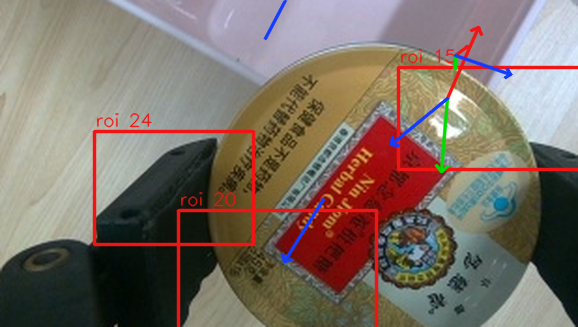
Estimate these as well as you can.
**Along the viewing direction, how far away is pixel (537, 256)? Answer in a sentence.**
Seen from the camera, pixel (537, 256) lies at a depth of 8.4 centimeters.

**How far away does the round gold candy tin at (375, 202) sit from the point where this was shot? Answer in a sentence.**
Along the camera's viewing axis, the round gold candy tin at (375, 202) is 8.0 centimeters out.

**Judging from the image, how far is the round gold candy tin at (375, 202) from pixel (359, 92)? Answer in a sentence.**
The vector from the round gold candy tin at (375, 202) to pixel (359, 92) has a length of 2.2 centimeters.

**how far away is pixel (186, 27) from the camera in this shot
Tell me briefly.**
The distance from the camera to pixel (186, 27) is 22.3 centimeters.

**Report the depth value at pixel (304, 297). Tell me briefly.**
The camera depth at pixel (304, 297) is 8.6 centimeters.

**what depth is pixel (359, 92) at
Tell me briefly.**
The depth of pixel (359, 92) is 7.7 centimeters.

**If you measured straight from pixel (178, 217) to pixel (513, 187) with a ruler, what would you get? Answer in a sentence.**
The vector from pixel (178, 217) to pixel (513, 187) has a length of 6.5 centimeters.

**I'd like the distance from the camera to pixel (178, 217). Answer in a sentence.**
By my estimate, pixel (178, 217) is 7.6 centimeters from the camera.

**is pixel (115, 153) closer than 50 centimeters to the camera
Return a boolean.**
True

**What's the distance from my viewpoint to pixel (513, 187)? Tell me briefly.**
Pixel (513, 187) sits 7.8 centimeters from the camera.

